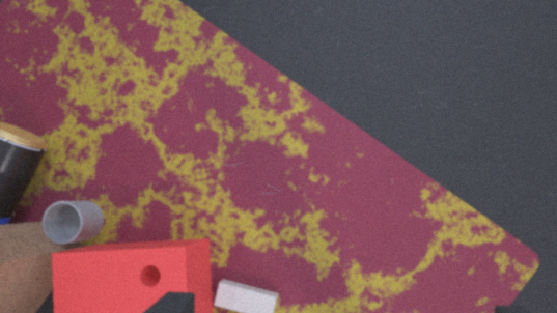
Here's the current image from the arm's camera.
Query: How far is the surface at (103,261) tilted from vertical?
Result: 90°
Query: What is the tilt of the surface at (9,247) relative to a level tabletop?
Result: 90°
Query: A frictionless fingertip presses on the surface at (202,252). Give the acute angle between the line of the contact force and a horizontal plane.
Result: 0°
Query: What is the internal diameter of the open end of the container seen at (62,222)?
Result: 0.04 meters
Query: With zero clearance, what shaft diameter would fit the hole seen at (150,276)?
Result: 0.02 meters
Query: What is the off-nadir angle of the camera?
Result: 11°
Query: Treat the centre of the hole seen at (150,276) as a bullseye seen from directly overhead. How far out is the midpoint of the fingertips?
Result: 0.16 meters
